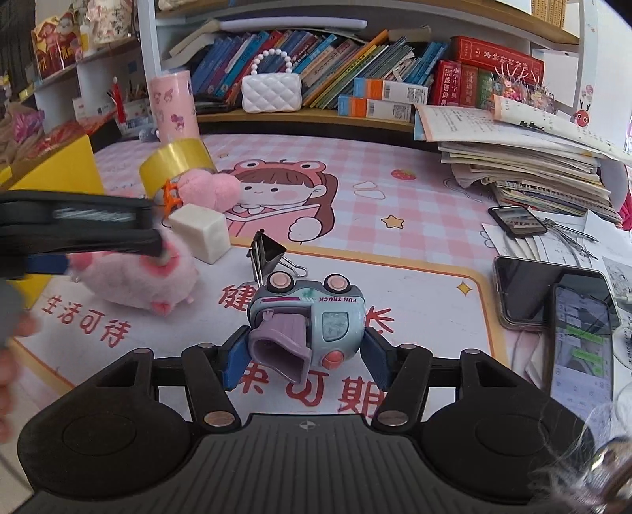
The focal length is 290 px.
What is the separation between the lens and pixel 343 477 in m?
0.040

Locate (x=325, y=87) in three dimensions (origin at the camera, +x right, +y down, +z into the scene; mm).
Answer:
(42, -371, 544)

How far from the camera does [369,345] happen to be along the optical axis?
4.62 inches

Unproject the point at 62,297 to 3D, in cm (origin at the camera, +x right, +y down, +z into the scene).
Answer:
(-25.4, 3.6, 22.8)

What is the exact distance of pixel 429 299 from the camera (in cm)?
22.6

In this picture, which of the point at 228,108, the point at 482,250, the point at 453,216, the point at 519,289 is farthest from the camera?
the point at 228,108

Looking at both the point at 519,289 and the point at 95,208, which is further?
the point at 519,289

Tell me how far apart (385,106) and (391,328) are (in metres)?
0.467

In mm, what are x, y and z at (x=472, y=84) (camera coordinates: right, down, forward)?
(365, -392, 482)

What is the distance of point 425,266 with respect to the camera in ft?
0.841

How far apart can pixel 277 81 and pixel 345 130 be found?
0.571ft

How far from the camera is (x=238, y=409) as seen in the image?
0.162 metres

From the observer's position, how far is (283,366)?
0.404 ft

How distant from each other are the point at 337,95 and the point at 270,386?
58.3 cm

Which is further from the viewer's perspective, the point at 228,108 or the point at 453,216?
the point at 228,108

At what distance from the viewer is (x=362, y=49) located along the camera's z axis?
0.466m

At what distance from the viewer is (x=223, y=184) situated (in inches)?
11.78

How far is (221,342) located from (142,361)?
0.128 m

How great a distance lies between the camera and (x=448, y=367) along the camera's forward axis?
0.082 metres

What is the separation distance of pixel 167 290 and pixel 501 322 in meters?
0.260

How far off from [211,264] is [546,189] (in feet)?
1.415

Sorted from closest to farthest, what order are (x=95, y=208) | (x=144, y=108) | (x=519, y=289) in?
(x=95, y=208) → (x=519, y=289) → (x=144, y=108)
